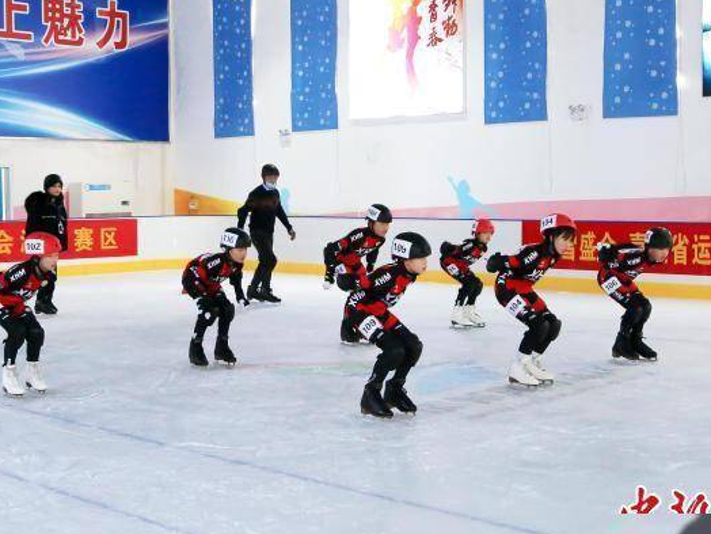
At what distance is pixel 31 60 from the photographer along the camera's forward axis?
19.4 metres

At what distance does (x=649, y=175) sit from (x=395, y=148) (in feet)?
15.1

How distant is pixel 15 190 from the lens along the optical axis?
19.2 metres

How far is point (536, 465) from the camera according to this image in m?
5.05

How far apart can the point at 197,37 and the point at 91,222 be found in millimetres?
6265

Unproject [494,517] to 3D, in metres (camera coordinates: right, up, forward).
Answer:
(0.54, -0.98, 4.20)

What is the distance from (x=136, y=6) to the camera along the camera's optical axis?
69.2 feet

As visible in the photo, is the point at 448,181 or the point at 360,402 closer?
the point at 360,402

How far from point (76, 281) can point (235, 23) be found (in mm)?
7128

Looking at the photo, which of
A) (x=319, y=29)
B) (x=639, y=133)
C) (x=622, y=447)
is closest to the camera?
(x=622, y=447)

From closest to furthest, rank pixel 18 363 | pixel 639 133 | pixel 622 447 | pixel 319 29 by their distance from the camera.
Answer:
1. pixel 622 447
2. pixel 18 363
3. pixel 639 133
4. pixel 319 29

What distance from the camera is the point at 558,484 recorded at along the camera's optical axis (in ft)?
15.4

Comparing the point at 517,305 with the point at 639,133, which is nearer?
the point at 517,305

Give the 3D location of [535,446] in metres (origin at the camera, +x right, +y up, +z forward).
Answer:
(0.91, -0.91, 5.44)

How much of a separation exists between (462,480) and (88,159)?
663 inches

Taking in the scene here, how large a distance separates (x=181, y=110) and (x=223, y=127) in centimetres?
142

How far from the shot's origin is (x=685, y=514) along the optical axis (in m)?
1.14

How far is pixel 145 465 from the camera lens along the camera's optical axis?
5.01 m

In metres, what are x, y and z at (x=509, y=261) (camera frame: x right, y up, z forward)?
(1.06, 0.04, 7.36)

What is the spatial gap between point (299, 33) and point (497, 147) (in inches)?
189

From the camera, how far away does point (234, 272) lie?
8.04m

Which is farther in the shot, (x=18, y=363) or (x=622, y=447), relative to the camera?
(x=18, y=363)

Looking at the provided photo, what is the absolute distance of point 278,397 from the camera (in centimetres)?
678
